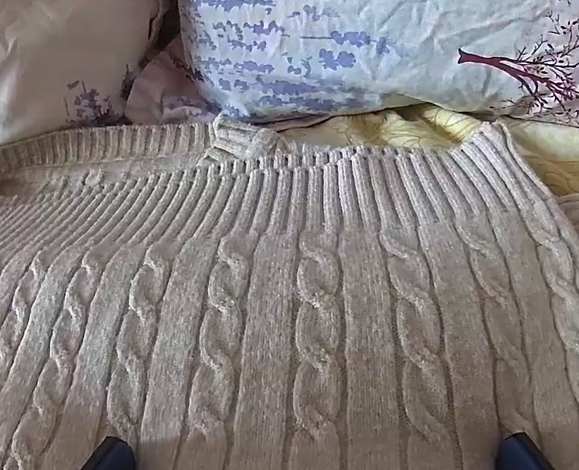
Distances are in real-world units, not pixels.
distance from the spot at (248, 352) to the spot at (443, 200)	9.2 centimetres.
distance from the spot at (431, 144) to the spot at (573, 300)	11.0 centimetres.
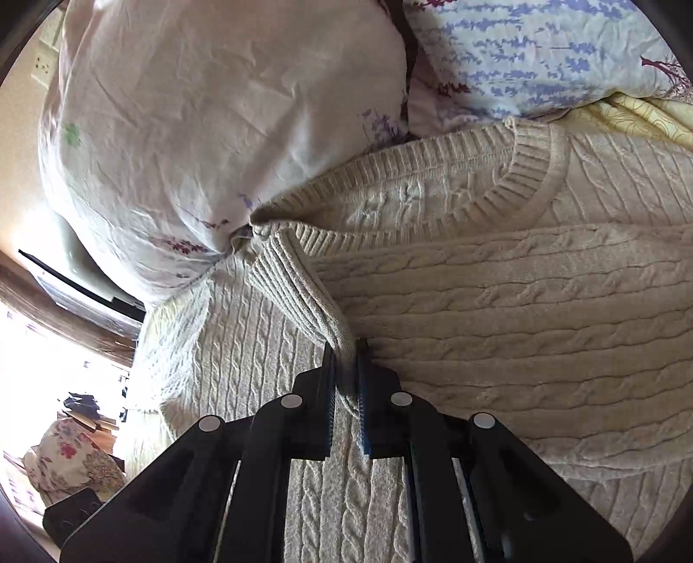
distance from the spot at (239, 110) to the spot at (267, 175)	5.2 centimetres.
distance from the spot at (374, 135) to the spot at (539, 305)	16.6 centimetres.
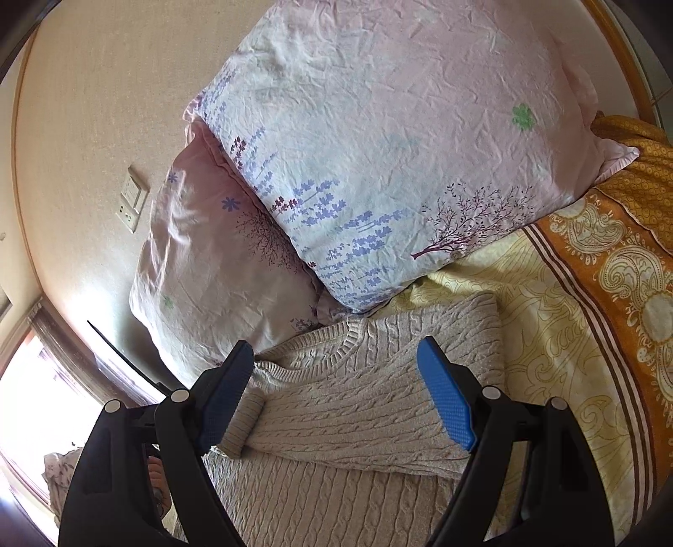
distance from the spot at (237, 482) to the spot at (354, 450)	18.6 centimetres.
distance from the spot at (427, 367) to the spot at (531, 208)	19.7 centimetres.
